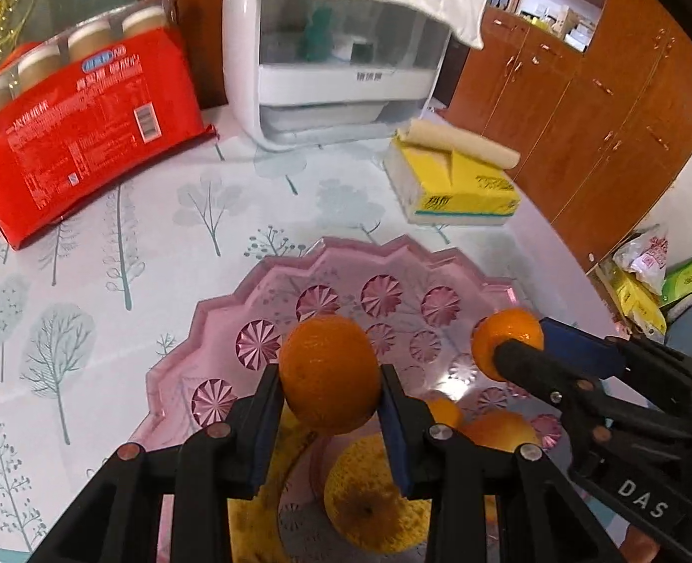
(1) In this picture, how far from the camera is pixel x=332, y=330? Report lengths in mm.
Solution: 103 mm
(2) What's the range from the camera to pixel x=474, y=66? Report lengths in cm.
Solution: 147.0 cm
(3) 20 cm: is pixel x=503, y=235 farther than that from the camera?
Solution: Yes
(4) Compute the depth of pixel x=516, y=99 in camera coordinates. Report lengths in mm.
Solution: 1342 mm
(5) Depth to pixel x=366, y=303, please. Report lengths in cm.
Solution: 20.0 cm
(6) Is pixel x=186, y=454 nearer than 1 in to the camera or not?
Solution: No
